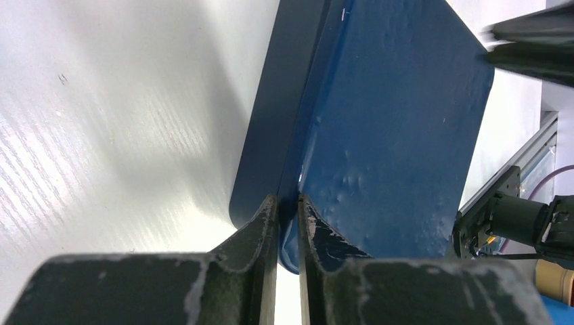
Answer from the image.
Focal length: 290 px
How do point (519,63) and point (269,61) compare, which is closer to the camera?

Point (519,63) sits closer.

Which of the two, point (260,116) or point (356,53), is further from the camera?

That's point (260,116).

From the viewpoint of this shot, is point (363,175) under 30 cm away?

Yes.

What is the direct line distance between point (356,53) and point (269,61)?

approx 5.7 cm

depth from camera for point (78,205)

That's 14.9 cm.

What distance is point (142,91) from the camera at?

Looks like 15.8 cm.

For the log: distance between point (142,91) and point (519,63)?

18.4 cm or so.

